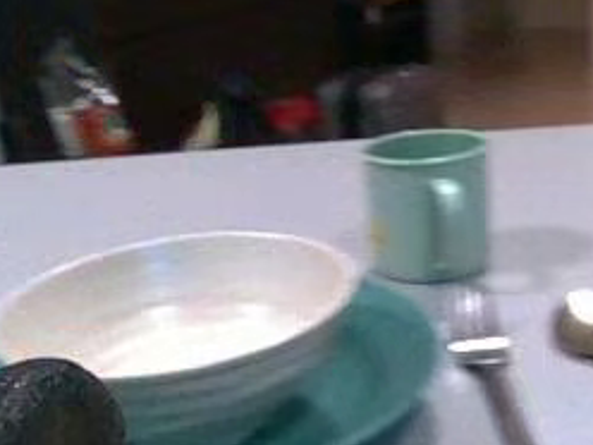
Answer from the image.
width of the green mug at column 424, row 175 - 7 cm
